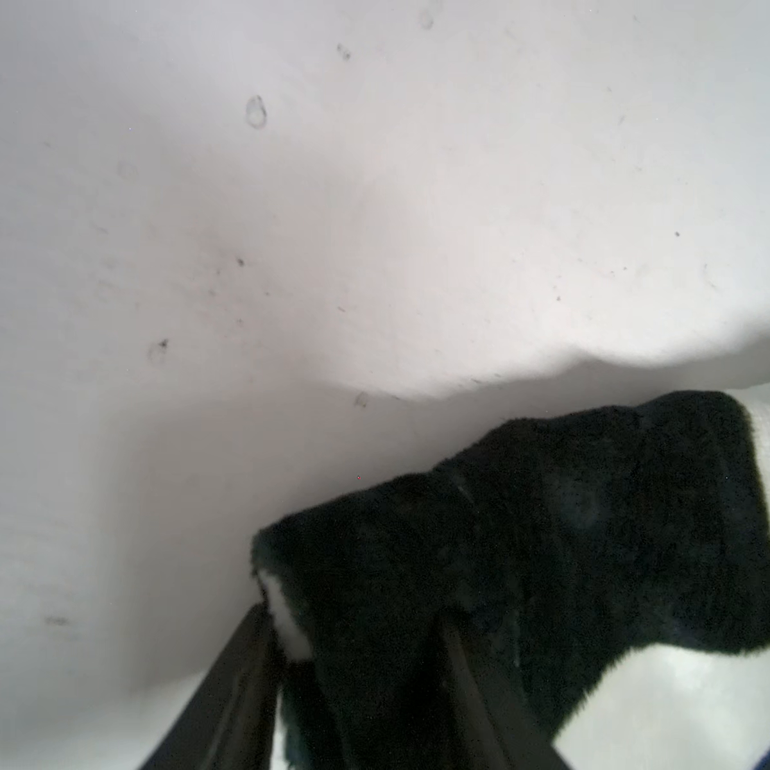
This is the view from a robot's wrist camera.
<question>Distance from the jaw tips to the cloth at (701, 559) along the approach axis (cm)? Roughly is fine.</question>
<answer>approximately 2 centimeters</answer>
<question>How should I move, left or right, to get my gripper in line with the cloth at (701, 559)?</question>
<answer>right</answer>
